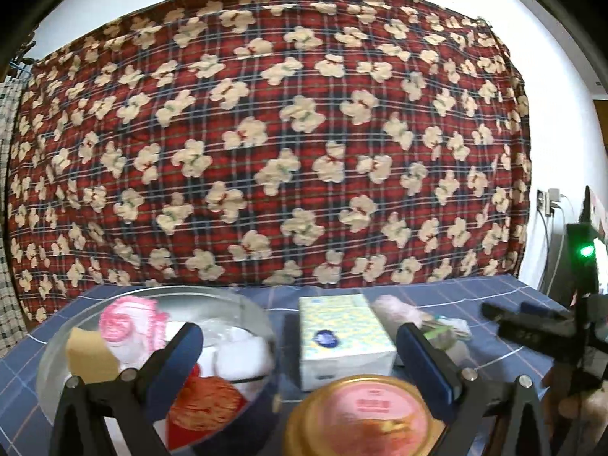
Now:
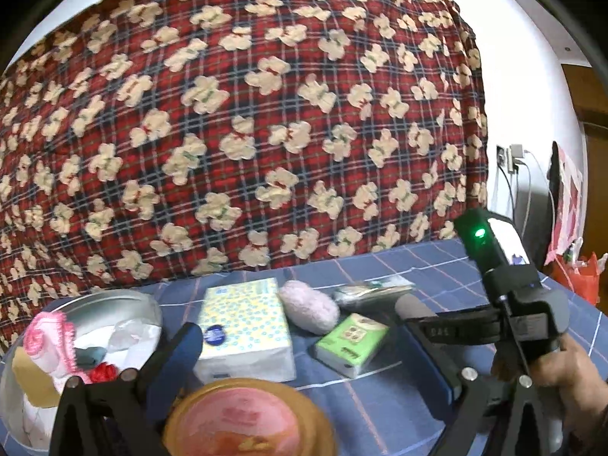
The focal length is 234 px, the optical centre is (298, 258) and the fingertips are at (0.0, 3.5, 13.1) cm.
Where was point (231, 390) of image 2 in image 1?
[359, 385]
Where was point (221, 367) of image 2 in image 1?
[329, 368]
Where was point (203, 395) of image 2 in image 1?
[335, 390]
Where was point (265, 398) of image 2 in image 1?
[390, 390]
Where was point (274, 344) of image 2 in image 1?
[384, 348]
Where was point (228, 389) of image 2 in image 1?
[357, 384]
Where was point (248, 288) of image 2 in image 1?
[343, 300]
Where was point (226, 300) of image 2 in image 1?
[326, 309]
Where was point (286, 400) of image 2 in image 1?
[407, 390]
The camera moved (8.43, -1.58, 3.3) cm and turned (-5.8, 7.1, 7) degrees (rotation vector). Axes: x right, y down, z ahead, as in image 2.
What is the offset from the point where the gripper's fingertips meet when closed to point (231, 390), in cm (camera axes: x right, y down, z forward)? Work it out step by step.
Same point in image 1: (359, 385)
Lens distortion: too large to triangulate
Depth by eye ≈ 13.9 cm
Right of the camera ≈ -4.7 cm
Down from the camera ≈ 9.2 cm
Offset = (right, down, depth) - fingertips = (-4.7, 9.2, 13.9) - (0.0, 3.5, 13.1) = (-4.7, 5.7, 0.8) cm
Is that point where the fingertips would close? no
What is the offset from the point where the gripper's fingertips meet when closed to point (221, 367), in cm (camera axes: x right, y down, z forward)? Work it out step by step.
Same point in image 1: (329, 368)
Lens distortion: too large to triangulate
Depth by eye ≈ 18.1 cm
Right of the camera ≈ -6.7 cm
Down from the camera ≈ 9.5 cm
Offset = (right, down, depth) - fingertips = (-6.7, 9.5, 18.1) - (0.0, 3.5, 13.1) = (-6.7, 6.0, 5.0) cm
Is that point where the fingertips would close? no
